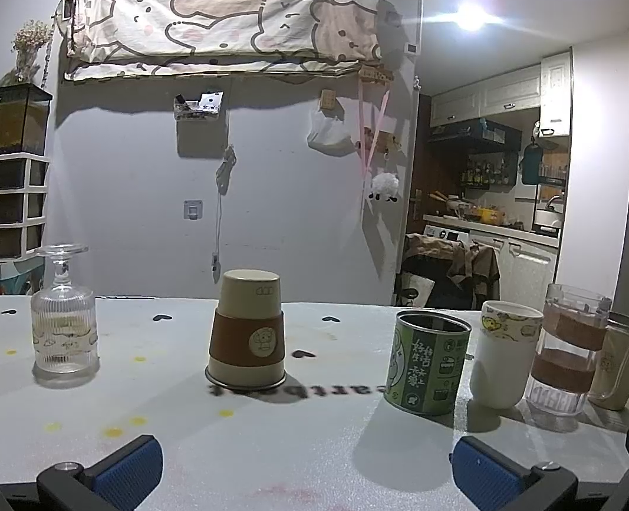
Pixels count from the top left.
What's the straight distance from the white table @ (308, 474) over to point (181, 275)? Measure in cm. Write "skip" for anything that's not in the picture. 107.7 cm.
For this image, determine the depth of point (171, 125). Measure in cm. 120.1 cm.
Locate a brown sleeve with one point. Write "skip" for anything that's not in the picture. (246, 329)
